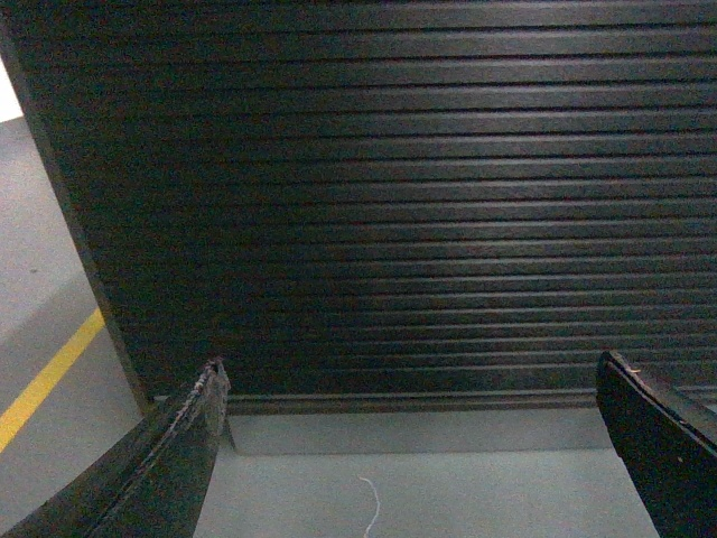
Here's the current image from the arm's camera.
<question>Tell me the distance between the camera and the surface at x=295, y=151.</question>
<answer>Around 0.439 m.</answer>
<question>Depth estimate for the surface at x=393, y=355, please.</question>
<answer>Around 0.574 m.</answer>
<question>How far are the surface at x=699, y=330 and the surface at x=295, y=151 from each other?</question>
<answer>Around 0.522 m.</answer>
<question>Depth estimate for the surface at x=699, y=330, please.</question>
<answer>Around 0.549 m.</answer>
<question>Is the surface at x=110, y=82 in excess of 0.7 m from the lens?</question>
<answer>No.</answer>
